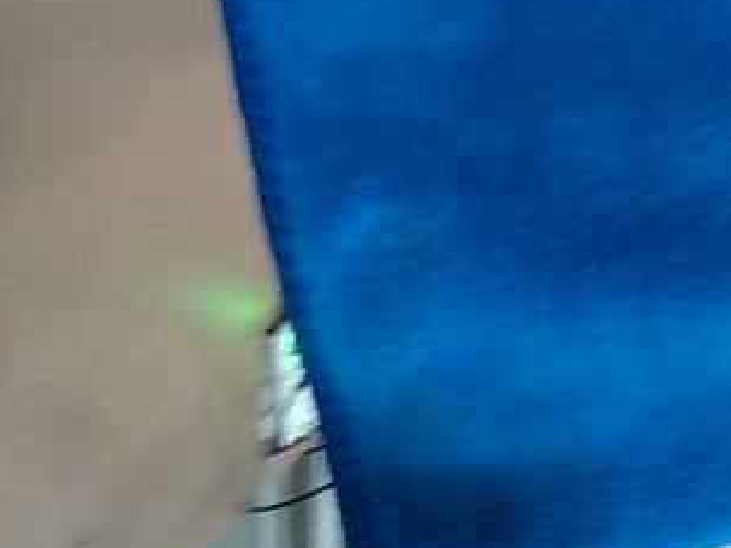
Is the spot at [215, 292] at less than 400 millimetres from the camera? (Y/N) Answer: N
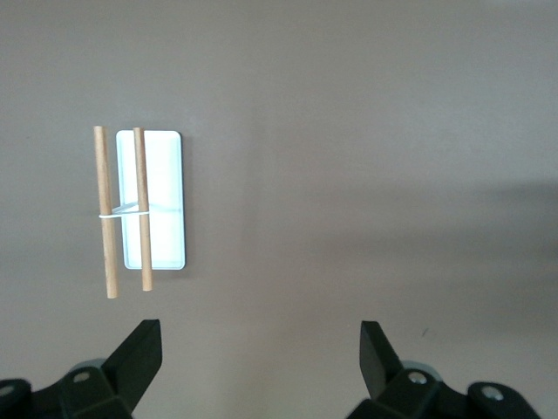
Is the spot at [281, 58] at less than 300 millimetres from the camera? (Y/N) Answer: N
